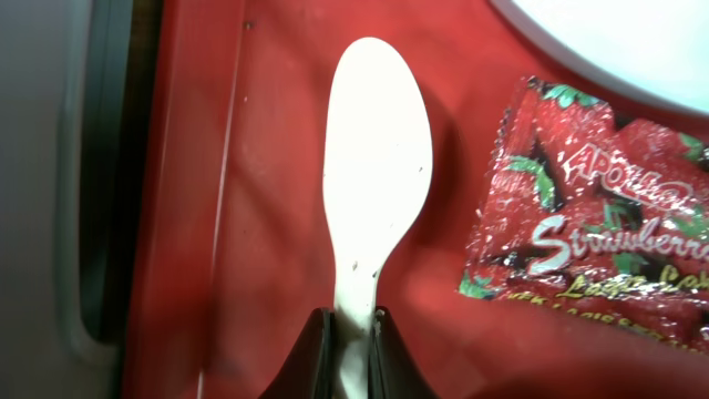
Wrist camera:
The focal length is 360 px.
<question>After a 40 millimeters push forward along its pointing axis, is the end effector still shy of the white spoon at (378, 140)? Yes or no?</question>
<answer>no</answer>
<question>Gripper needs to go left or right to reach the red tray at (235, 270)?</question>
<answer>left</answer>
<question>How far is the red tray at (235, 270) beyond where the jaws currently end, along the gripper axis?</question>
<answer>roughly 0.014 meters</answer>
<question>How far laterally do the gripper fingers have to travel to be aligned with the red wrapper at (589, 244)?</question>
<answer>right: 0.057 meters</answer>
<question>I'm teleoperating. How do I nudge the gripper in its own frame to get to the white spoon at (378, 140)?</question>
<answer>right: 0.007 meters / up: 0.046 meters / forward: 0.018 meters</answer>
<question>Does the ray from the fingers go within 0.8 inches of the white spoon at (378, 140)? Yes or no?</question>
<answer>no</answer>
